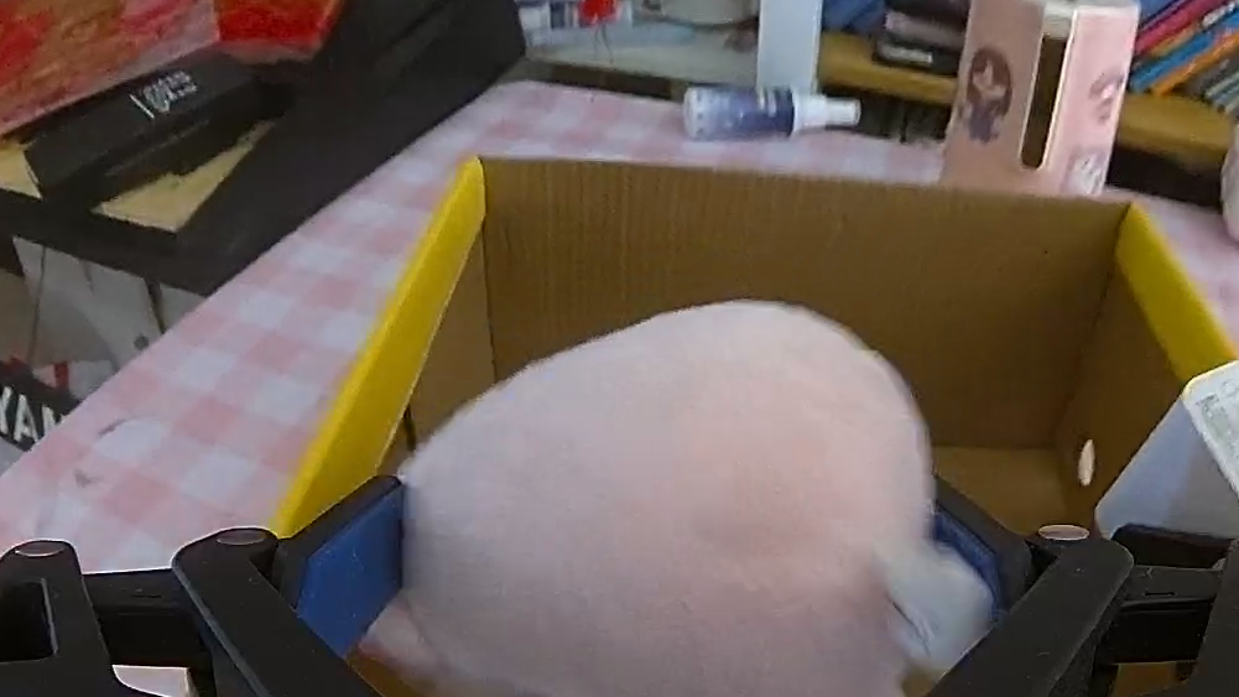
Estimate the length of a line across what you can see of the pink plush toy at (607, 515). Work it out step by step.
True size ~ 7.2 cm
Edges: (407, 497), (935, 545)
Apparent size = sqrt((935 - 407)**2 + (545 - 497)**2) = 530 px
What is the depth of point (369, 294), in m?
0.43
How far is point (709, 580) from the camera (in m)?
0.11
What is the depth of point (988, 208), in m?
0.30
